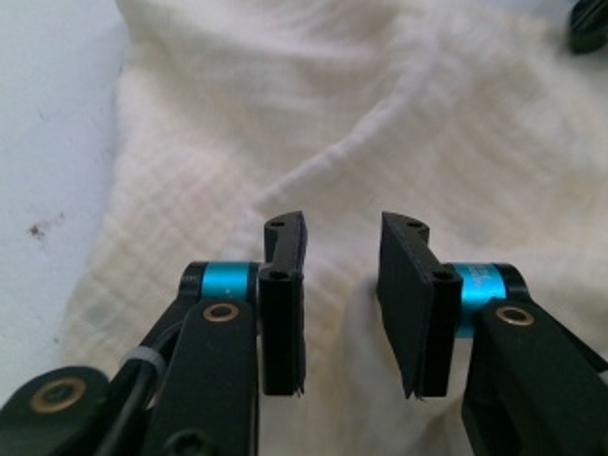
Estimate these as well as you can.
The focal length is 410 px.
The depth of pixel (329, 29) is 186 mm.
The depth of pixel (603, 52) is 209 mm.
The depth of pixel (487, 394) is 71 mm.
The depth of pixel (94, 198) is 158 mm.
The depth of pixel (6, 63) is 192 mm.
